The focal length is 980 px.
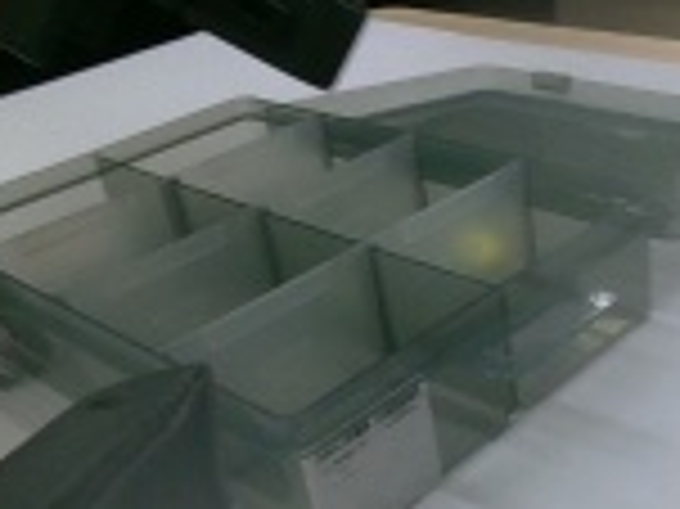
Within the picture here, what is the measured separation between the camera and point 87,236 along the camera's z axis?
1.075 feet

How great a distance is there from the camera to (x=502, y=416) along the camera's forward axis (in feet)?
0.801

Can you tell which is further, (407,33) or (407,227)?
(407,33)

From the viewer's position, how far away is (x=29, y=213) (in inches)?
14.24

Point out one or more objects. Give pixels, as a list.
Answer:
- box (294,277)

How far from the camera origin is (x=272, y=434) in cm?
20.3

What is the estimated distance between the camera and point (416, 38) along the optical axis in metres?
0.603

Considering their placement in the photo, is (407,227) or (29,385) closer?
(407,227)

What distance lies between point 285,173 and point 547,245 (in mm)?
105

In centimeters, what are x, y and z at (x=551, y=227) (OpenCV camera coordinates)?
(6.5, -0.9, 30.0)

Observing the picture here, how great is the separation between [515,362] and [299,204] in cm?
9.9

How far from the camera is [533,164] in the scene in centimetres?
29.6

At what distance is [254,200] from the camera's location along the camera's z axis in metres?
0.357

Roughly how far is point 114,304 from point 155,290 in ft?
0.038

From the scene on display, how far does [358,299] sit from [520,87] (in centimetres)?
24.1

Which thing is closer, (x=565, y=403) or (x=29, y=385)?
(x=565, y=403)

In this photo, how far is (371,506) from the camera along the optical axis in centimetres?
21.9

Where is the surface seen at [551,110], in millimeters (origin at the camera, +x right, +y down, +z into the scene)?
(96, -66, 441)
